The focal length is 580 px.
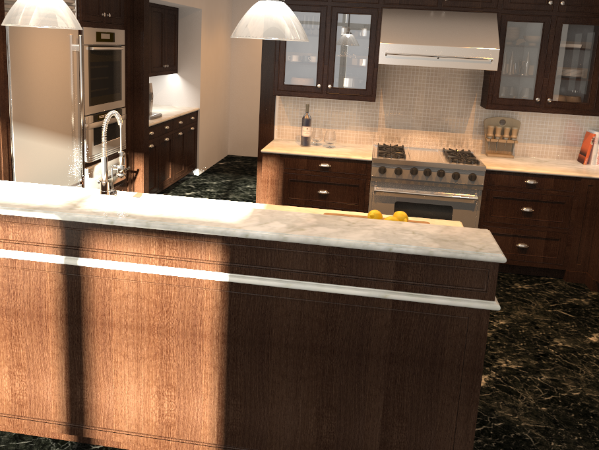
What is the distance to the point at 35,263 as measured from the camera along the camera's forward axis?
241cm

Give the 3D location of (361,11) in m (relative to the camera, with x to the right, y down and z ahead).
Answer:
(0.52, -1.79, 4.76)

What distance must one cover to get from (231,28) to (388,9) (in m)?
4.50

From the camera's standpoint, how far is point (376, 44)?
4.82 metres

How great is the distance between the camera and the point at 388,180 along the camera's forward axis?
4.80 metres

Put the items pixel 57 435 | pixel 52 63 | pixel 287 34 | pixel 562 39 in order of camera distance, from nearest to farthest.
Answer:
pixel 287 34 → pixel 57 435 → pixel 52 63 → pixel 562 39

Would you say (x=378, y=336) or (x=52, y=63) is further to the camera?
(x=52, y=63)

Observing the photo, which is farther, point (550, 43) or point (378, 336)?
point (550, 43)

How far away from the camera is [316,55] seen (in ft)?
16.1

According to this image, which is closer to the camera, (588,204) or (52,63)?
(52,63)

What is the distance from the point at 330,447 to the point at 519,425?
3.67 feet

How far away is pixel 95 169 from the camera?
4.92 m

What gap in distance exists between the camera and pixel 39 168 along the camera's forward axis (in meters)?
4.13

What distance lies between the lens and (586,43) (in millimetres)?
4600

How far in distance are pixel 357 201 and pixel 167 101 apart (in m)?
3.72

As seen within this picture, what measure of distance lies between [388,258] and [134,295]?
3.39 ft

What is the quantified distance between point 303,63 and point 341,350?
3229mm

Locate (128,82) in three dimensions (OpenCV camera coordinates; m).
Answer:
(-1.62, -1.33, 5.38)

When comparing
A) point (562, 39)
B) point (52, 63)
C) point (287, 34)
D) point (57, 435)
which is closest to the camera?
point (287, 34)

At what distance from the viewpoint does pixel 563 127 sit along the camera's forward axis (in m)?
5.10

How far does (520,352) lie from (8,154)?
349 cm

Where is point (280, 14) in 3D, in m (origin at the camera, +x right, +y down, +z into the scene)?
(-0.07, -0.81, 2.17)

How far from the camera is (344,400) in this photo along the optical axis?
240 centimetres
